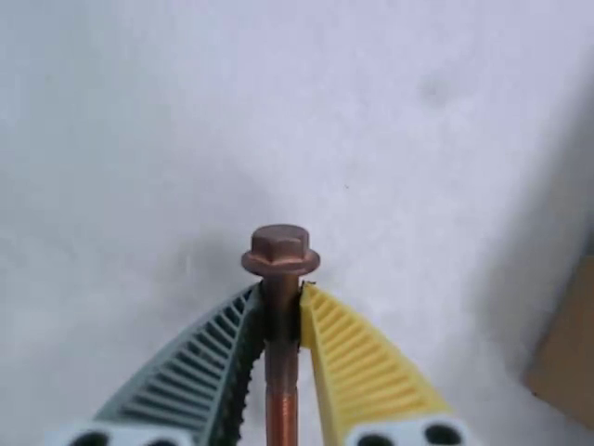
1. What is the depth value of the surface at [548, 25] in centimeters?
16.6 centimeters.
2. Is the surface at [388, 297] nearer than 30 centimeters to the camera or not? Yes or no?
Yes.
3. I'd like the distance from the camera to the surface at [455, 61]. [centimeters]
16.2 centimeters.
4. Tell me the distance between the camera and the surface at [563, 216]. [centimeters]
16.2 centimeters.
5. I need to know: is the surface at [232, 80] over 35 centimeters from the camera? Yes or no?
No.
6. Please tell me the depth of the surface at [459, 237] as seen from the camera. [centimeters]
15.8 centimeters.
